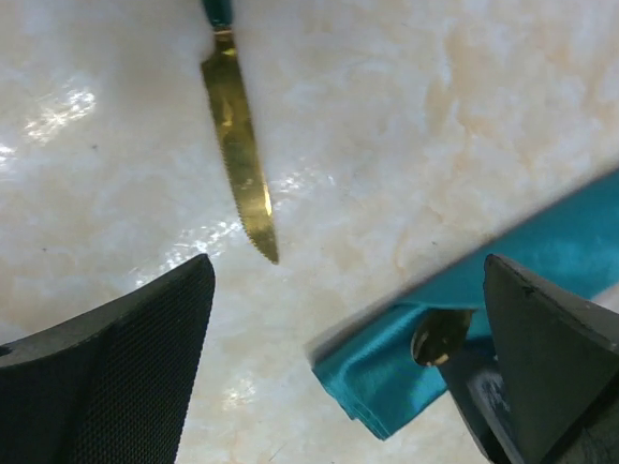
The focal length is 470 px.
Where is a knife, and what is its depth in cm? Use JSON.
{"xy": [240, 153], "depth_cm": 20.4}
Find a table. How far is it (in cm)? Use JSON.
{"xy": [530, 57], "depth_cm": 23.4}
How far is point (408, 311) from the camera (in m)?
0.269
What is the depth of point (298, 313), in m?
0.258
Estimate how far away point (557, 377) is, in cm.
9.6
